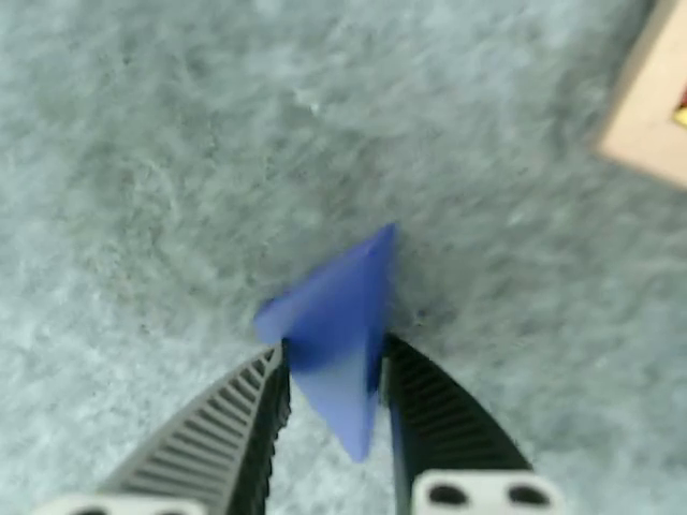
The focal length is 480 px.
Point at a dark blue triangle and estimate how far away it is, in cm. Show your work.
Pixel: (330, 317)
Edges: (255, 328), (382, 343)
Span in pixels = sqrt((382 - 255)**2 + (343 - 328)**2) = 128 px
True span ~ 3.2 cm
Distance from the camera = focal length * true span / span in pixels = 480 * 3.2 / 128 = 12.0 cm
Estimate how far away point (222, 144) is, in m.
0.106
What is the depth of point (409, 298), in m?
0.116
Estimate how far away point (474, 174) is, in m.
0.104
